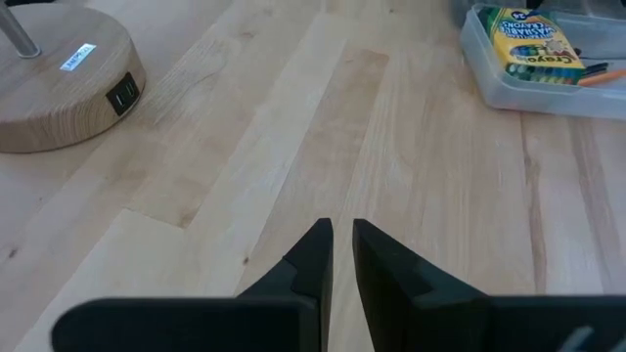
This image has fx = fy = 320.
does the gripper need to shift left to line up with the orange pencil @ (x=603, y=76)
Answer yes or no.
no

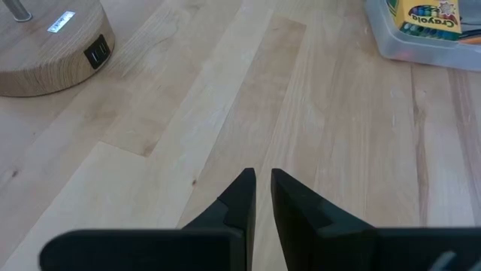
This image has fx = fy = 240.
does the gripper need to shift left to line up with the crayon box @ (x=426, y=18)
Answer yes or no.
no

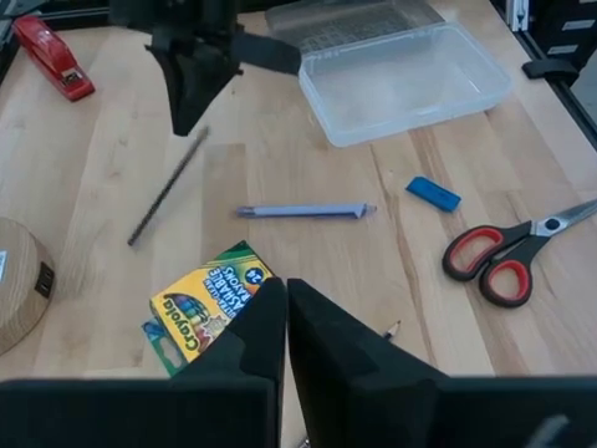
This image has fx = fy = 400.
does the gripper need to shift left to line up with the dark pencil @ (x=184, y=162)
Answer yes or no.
yes

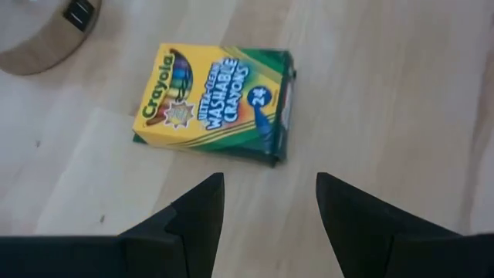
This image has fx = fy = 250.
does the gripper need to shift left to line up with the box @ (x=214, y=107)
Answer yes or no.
yes

